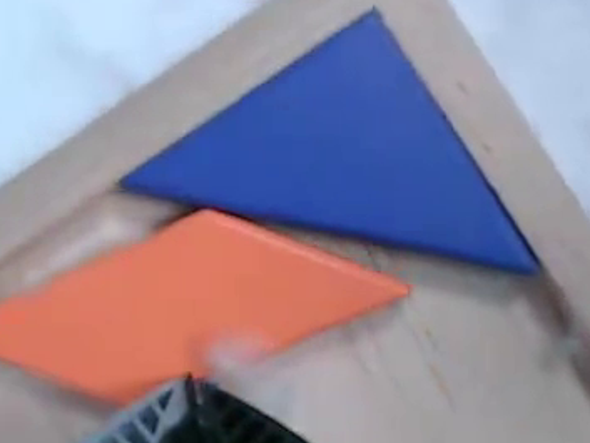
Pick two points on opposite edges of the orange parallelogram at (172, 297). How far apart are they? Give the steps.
Actual size ≈ 2.4 cm
Opposite edges: (147, 238), (206, 375)
Size in pixels = sqrt((206 - 147)^2 + (375 - 238)^2) = 149 px
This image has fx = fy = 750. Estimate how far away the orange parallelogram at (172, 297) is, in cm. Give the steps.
Depth = focal length * actual size / size in pixels = 750 * 2.4 / 149 = 12.1 cm
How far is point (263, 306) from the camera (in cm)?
12.1
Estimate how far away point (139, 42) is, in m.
0.123
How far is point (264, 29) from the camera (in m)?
0.116
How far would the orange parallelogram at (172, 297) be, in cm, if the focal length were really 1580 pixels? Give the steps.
Depth = focal length * actual size / size in pixels = 1580 * 2.4 / 149 = 25.4 cm
